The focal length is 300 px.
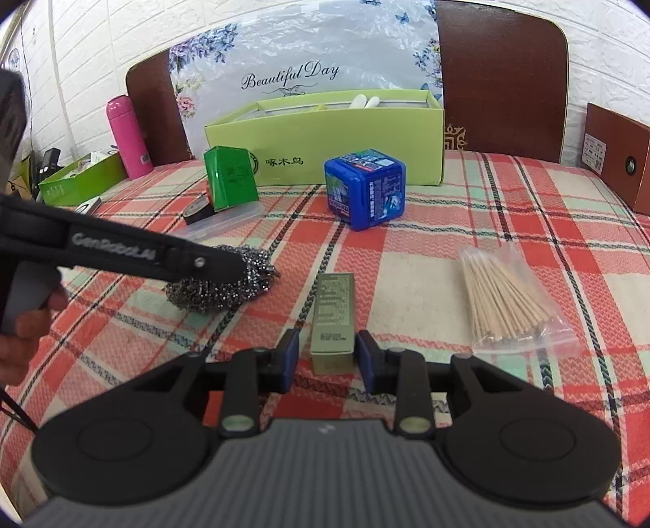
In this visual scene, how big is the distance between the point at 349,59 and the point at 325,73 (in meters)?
0.046

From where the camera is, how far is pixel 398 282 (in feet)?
0.678

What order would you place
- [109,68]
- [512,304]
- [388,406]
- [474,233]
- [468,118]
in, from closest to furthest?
[388,406], [512,304], [474,233], [468,118], [109,68]

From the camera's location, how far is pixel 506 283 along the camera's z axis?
17.8 centimetres

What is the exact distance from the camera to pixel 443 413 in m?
0.123

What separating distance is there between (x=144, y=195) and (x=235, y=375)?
46.6 centimetres

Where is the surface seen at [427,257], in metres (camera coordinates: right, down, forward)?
(0.079, -0.004, 0.225)

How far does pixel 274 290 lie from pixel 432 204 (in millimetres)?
180

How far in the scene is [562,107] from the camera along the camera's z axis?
310 millimetres

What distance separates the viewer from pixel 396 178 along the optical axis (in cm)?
24.9

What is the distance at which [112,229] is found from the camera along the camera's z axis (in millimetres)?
83

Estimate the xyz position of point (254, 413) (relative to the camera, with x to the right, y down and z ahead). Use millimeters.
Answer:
(-16, 34, 60)

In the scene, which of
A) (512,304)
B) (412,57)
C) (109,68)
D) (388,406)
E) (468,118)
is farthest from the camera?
(109,68)

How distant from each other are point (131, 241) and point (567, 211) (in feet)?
1.223

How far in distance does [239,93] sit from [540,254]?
505 millimetres

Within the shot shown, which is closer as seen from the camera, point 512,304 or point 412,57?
point 512,304

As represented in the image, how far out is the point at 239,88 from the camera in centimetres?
44.9

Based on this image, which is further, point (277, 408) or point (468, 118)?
point (468, 118)

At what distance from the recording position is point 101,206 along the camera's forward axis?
43.4 cm

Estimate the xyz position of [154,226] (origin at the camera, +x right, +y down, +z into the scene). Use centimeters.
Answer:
(-21.2, -4.4, 33.3)

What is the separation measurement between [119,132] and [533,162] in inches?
30.22

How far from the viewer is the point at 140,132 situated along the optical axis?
0.532m

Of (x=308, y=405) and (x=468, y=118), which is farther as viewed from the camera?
(x=468, y=118)
